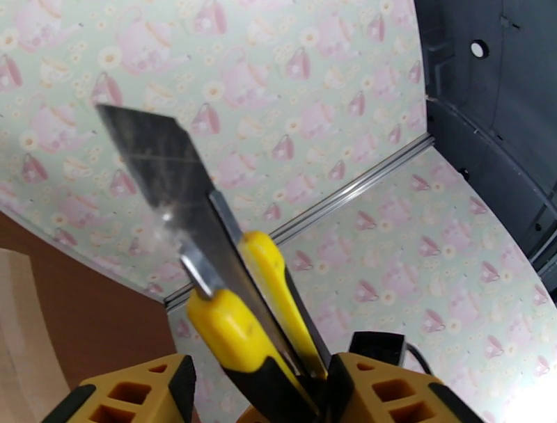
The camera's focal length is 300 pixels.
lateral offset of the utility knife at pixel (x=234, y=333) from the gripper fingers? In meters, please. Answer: Close to 0.008 m left.
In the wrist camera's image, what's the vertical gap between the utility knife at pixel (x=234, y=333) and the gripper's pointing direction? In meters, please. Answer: Nudge it 0.038 m up.
